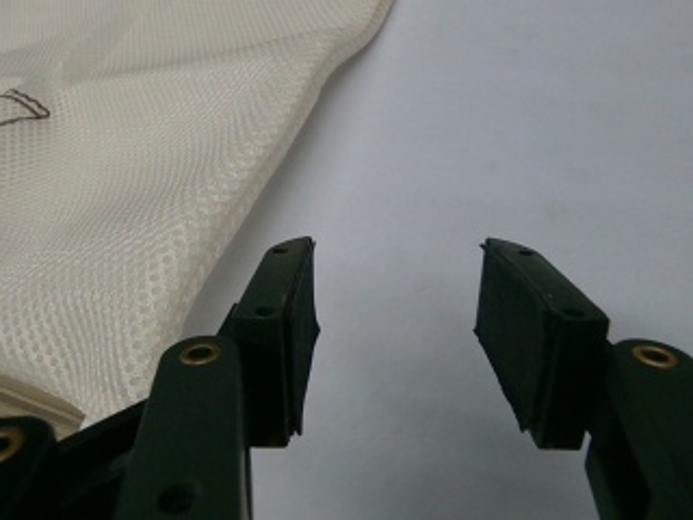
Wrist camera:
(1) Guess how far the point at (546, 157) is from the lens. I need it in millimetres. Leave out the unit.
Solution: 179
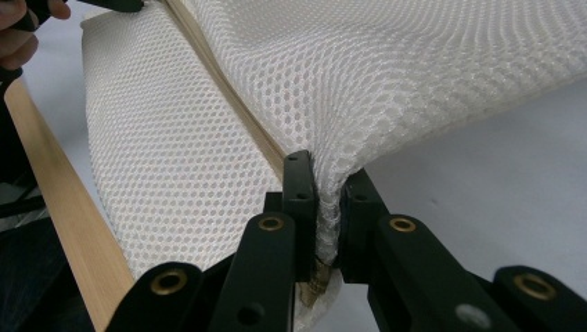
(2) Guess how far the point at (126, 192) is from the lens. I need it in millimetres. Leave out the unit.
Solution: 148
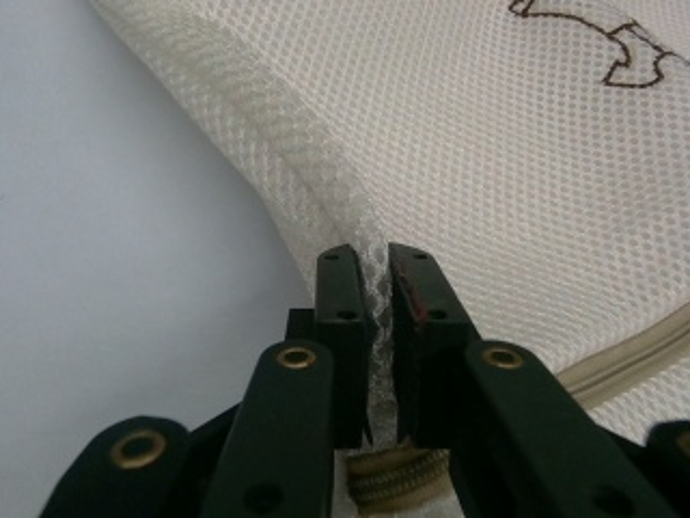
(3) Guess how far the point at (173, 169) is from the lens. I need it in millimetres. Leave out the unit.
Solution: 157
